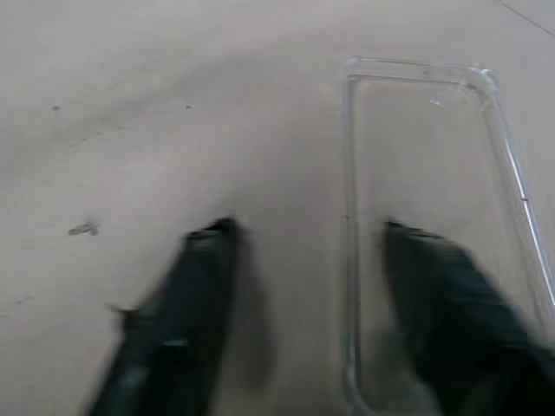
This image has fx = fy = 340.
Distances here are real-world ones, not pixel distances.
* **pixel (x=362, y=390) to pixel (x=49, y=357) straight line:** 0.078 m
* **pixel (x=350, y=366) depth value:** 0.089 m
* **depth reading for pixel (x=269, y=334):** 0.089 m
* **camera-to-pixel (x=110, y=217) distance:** 0.101 m
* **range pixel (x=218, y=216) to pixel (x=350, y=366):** 0.055 m
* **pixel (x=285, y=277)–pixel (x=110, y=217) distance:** 0.055 m
